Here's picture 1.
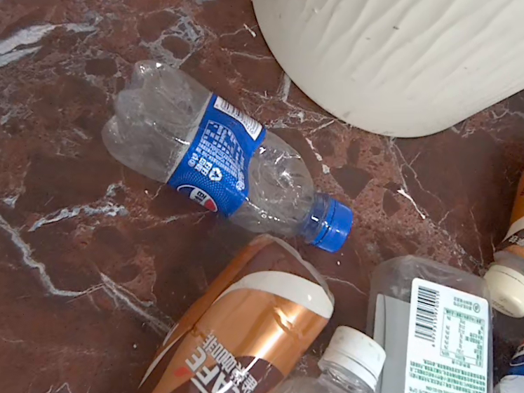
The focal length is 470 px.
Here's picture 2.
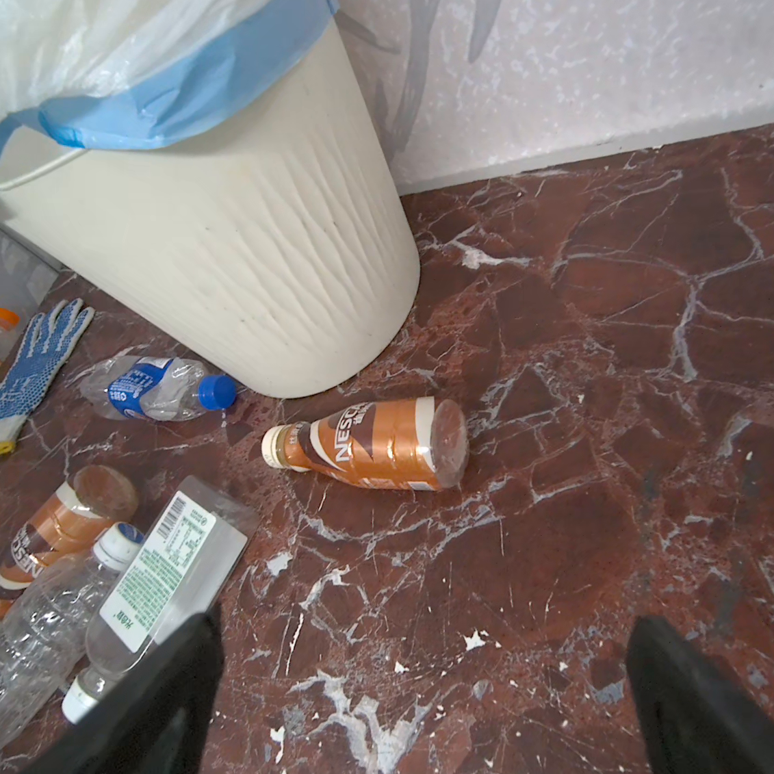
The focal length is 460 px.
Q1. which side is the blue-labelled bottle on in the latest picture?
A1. Left.

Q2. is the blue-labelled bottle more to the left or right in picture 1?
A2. Left.

